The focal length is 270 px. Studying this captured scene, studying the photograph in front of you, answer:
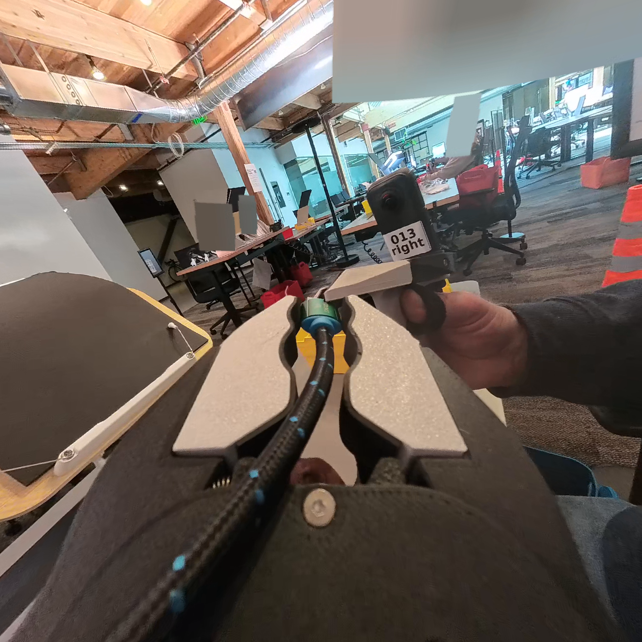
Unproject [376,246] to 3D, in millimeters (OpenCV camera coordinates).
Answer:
(921, -1251, 4511)

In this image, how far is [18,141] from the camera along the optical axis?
11.314 feet

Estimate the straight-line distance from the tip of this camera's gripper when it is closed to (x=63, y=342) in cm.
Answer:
47.6

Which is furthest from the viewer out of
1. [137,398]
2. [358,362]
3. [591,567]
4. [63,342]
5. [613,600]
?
[63,342]

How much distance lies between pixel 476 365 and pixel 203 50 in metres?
5.476

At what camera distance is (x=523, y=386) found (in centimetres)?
23.6

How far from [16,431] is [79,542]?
417mm

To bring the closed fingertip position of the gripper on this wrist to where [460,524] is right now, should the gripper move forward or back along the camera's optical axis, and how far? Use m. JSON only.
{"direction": "back", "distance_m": 0.096}

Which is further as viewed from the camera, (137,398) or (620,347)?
(137,398)

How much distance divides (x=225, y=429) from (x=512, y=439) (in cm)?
6.9

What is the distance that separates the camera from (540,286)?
73.74 inches

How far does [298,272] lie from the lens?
12.611ft

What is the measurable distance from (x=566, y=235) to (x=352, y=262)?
240.7 centimetres

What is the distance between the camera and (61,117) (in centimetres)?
281.9

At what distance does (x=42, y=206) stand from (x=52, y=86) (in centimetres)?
181.4

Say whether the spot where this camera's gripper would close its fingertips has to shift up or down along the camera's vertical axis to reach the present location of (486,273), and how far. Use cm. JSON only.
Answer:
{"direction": "up", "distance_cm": 40.5}

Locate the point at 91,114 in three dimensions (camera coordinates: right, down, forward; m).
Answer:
(-2.536, -2.281, 2.980)

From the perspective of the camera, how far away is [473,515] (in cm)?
4.9

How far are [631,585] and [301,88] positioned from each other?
16.671 ft

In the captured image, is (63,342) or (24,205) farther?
(24,205)

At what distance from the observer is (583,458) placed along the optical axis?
88.7 cm

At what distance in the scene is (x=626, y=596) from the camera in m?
0.214

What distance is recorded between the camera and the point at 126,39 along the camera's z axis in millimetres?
3027

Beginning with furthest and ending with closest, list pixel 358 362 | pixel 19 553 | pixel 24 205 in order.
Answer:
pixel 24 205 → pixel 19 553 → pixel 358 362

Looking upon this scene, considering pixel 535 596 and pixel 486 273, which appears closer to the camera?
pixel 535 596

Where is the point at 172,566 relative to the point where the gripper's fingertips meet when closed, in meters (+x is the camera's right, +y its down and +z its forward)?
(-0.024, 0.049, -0.100)

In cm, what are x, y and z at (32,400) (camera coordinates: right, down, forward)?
(-36.3, 10.0, 33.9)
